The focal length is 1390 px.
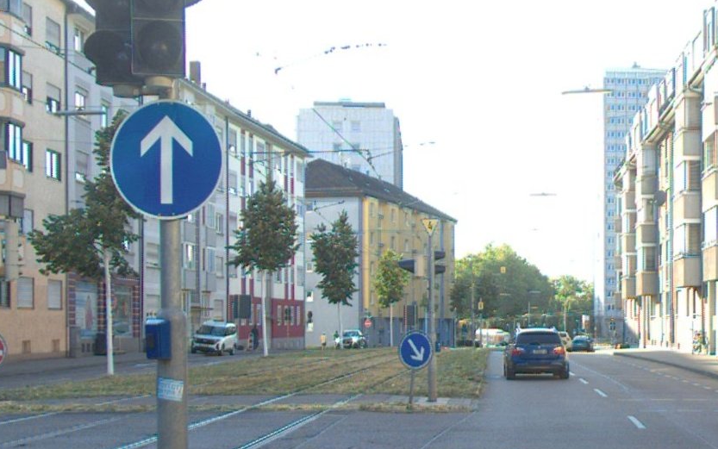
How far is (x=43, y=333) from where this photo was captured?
6294 cm

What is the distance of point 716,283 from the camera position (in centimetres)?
5751

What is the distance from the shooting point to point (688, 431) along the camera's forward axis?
19452 millimetres

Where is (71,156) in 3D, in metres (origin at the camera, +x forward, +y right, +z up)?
(67.42, -13.17, 2.94)

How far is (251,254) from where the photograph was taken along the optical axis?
6121 centimetres

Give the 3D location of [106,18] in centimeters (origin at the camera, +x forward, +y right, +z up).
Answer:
(748, -128, 100)

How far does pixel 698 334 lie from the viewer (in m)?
60.2

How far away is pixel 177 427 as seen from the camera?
20.5 meters

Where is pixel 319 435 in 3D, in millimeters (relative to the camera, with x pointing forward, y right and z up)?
(18541, -523, -2667)

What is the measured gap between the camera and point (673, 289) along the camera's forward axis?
237 ft

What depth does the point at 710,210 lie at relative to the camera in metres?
54.6

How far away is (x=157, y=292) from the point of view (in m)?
81.0
